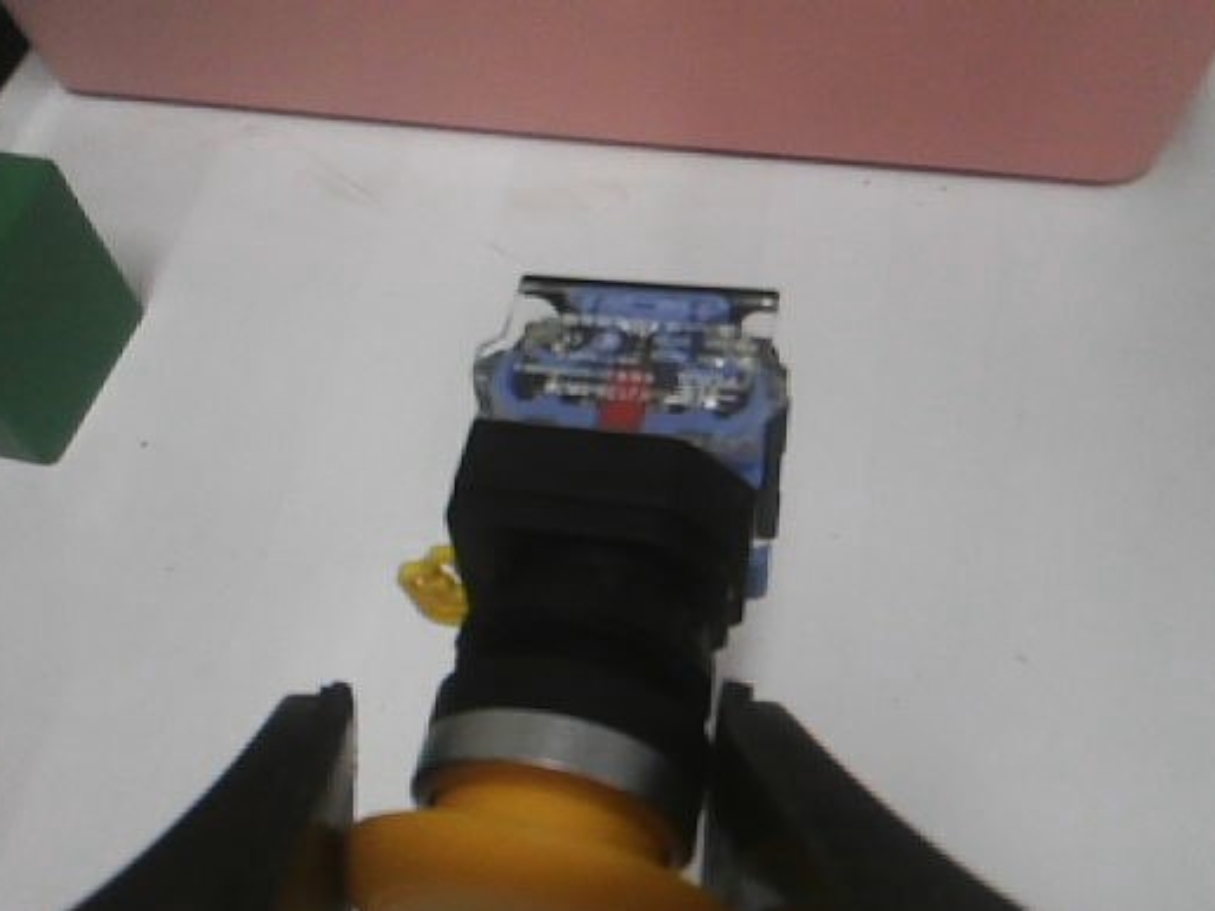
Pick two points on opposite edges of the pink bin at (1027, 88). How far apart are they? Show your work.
True size ≈ 28.1 cm
Edges: (78, 90), (1192, 90)
Size in the image = 1192 - 78 = 1114 px
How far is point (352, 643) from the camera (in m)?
0.239
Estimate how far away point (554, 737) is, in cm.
10.4
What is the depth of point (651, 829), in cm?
10.6
